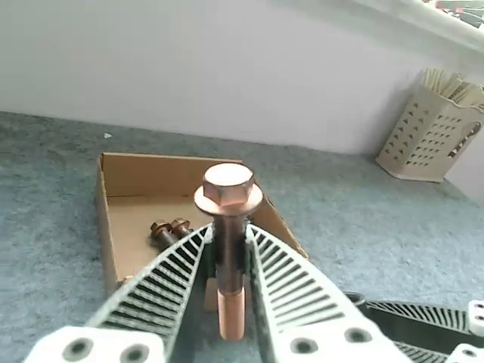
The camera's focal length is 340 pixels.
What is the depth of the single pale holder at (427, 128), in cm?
58.4
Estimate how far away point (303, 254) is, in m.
0.295
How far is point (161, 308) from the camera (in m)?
0.088
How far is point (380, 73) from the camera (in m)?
0.558
